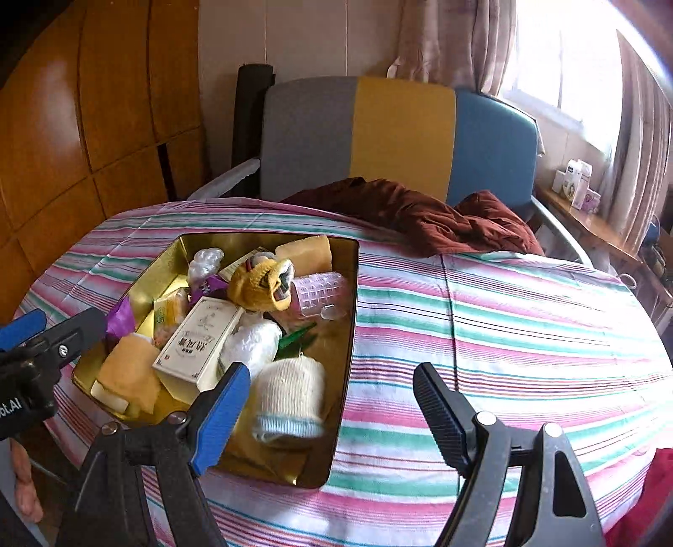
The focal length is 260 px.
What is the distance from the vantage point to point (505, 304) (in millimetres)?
321

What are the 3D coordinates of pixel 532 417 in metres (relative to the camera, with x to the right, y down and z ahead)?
(0.217, 0.133, 0.190)

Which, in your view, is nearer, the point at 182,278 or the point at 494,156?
the point at 182,278

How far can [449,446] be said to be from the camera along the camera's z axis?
69mm

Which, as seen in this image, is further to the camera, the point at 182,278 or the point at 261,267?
the point at 182,278

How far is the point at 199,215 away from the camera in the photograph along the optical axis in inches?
20.61

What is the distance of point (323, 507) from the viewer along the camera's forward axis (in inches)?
5.86

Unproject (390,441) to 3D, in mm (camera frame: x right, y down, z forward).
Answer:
(51, 125, 189)

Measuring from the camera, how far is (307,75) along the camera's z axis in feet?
2.90

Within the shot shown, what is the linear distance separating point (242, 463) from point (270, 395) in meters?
0.07

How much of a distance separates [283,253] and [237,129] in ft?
3.40

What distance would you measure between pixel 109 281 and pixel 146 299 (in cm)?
18.3

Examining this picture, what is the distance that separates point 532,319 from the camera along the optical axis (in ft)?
0.97

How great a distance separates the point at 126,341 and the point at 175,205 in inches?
21.00

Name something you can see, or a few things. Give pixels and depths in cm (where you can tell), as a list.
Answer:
- white box (197, 343): 19.6 cm
- gold tin tray (351, 319)
- pink roller (318, 290): 26.8 cm
- striped tablecloth (483, 336): 27.6 cm
- cream knitted roll (290, 396): 17.6 cm
- dark red cloth (420, 219): 38.6 cm

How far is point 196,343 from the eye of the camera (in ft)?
0.64

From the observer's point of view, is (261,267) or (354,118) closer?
(261,267)

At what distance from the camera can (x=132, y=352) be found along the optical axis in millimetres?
192
